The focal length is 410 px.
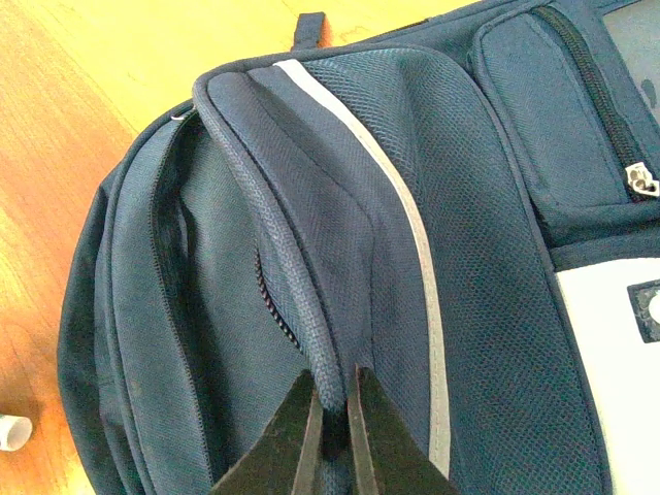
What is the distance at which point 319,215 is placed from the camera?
0.104 metres

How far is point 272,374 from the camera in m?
0.168

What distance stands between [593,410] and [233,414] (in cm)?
13.8

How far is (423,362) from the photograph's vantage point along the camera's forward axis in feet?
0.406

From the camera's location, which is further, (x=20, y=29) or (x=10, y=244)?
(x=20, y=29)

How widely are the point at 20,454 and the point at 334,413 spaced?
29.6cm

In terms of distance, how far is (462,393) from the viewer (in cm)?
14.8

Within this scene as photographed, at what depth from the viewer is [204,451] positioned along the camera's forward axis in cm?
16.3

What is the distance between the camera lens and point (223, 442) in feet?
0.554

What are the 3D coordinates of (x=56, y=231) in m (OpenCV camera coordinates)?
(-0.227, -0.013, 0.330)

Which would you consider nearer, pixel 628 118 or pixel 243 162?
pixel 243 162

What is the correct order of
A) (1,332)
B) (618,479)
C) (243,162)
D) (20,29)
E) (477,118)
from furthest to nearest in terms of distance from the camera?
(20,29)
(1,332)
(477,118)
(618,479)
(243,162)

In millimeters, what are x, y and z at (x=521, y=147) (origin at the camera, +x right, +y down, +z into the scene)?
(88, -45, 185)

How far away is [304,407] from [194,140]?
0.149m

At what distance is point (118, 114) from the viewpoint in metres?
0.374

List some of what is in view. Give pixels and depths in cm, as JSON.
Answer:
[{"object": "unzipped pocket", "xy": [308, 308], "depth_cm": 8.5}, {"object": "fabric", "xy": [332, 411], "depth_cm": 7.7}]

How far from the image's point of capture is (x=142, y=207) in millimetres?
181

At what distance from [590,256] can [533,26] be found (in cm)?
12.1
